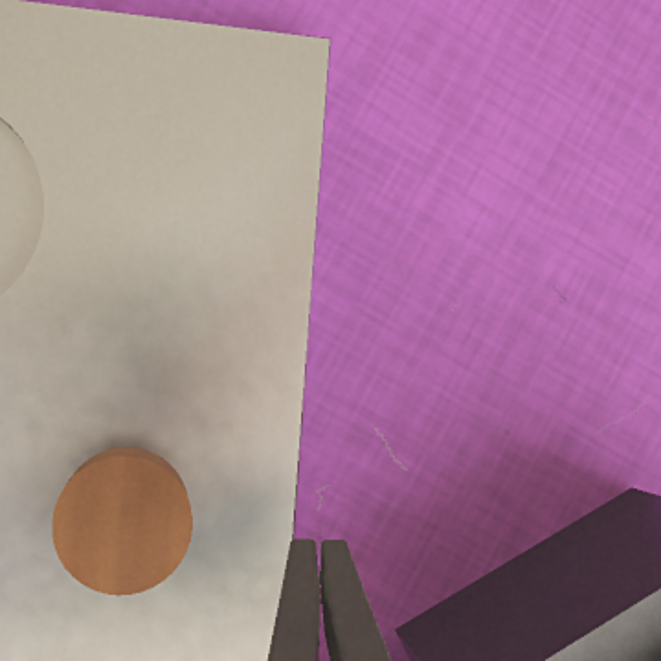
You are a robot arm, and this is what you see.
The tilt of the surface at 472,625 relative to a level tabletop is 90 degrees.
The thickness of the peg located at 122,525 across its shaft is 1in.
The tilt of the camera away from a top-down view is 12 degrees.
